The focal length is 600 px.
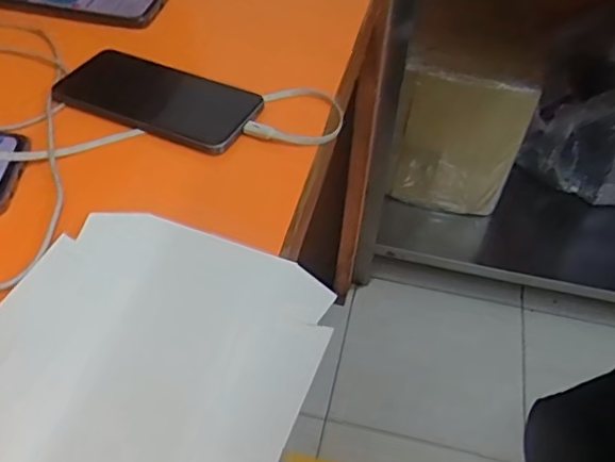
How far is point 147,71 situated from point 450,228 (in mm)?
1001

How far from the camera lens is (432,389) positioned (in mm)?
1222

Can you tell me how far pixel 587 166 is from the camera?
1.298 metres

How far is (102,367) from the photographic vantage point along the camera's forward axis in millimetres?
315

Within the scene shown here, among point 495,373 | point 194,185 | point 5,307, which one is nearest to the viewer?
point 5,307

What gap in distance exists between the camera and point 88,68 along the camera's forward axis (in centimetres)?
50.9

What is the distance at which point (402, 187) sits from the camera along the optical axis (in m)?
1.323

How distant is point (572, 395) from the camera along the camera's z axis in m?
0.454

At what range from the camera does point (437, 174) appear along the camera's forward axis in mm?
1287

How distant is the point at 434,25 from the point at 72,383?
1.312 metres

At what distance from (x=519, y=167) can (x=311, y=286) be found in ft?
3.727

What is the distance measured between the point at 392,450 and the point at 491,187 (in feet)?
1.888

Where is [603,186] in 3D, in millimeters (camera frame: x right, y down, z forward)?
(647, -96, 1313)

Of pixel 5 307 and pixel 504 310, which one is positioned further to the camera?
pixel 504 310

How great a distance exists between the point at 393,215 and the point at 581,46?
20.83 inches

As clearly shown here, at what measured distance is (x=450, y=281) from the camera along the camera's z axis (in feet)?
4.561

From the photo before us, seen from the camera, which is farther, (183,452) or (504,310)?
(504,310)

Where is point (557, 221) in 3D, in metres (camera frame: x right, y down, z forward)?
(0.575, -0.021, 1.386)

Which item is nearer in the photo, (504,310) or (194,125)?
(194,125)

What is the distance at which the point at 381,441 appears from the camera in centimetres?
113.7

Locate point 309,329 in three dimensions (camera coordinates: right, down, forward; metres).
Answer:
(0.001, 0.056, 0.343)

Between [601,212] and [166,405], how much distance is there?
1291 millimetres

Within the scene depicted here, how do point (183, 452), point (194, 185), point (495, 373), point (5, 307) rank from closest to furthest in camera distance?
point (183, 452), point (5, 307), point (194, 185), point (495, 373)
